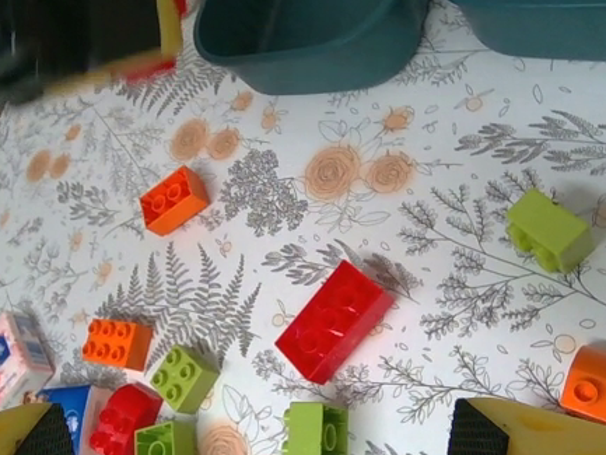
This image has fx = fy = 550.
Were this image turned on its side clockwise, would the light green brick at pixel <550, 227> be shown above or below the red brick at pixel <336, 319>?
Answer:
Below.
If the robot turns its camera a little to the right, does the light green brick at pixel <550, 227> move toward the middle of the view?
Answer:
Yes.
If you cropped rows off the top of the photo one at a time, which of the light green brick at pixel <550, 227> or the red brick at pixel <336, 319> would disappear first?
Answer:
The light green brick.
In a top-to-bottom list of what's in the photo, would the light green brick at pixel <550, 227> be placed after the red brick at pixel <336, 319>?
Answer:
No.
